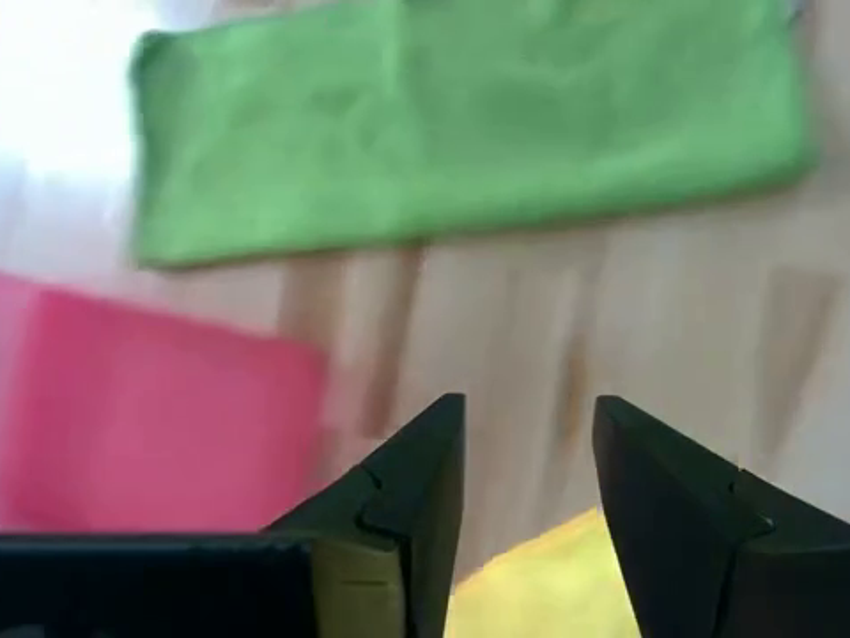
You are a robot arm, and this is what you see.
Estimate the camera's range to the yellow towel @ (x=537, y=567). Use centimeters. Leave out the unit.
30.6
In the camera's picture, would you move the gripper up or down to point at the yellow towel @ (x=537, y=567)?
down
